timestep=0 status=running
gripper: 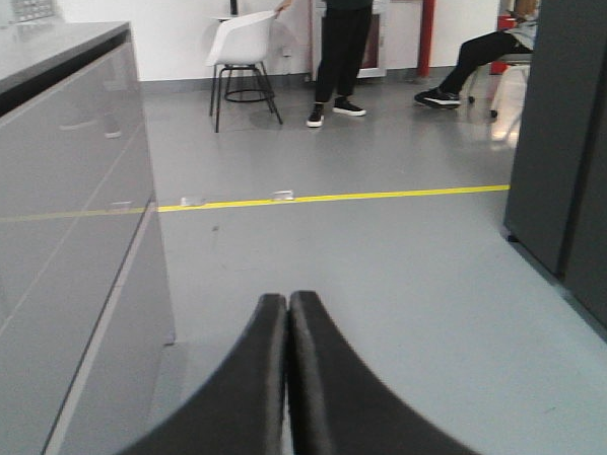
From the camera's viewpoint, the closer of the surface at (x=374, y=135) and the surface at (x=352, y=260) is the surface at (x=352, y=260).
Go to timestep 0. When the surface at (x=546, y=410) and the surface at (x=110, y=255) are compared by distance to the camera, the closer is the surface at (x=110, y=255).
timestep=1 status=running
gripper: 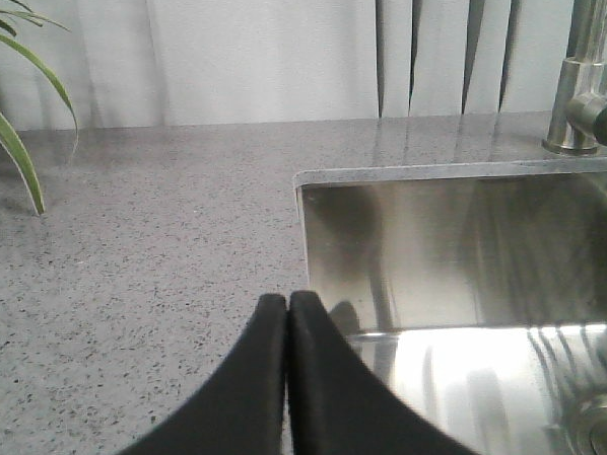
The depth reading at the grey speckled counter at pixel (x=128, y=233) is 38 cm.
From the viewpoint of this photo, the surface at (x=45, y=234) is 39 cm away.
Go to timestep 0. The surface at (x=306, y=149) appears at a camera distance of 306 cm.
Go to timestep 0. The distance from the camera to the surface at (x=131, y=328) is 101 cm.
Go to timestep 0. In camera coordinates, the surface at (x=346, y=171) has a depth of 271 cm.
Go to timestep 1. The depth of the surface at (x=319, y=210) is 50 cm.
